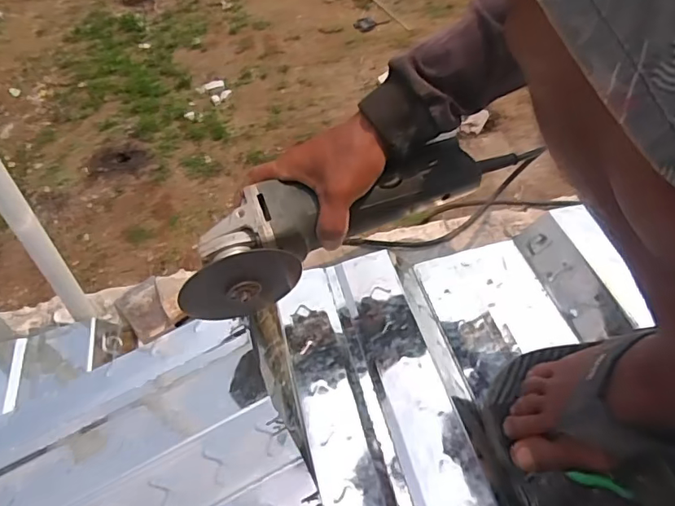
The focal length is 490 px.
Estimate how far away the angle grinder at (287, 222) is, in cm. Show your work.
Endpoints: (176, 301), (459, 140)
Actual span ≈ 29.5 cm
Span in the image = √((459 − 176)² + (301 − 140)²) = 326 px
Distance = focal length × actual span ÷ span in the image = 490 × 29.5 ÷ 326 = 44.3 cm
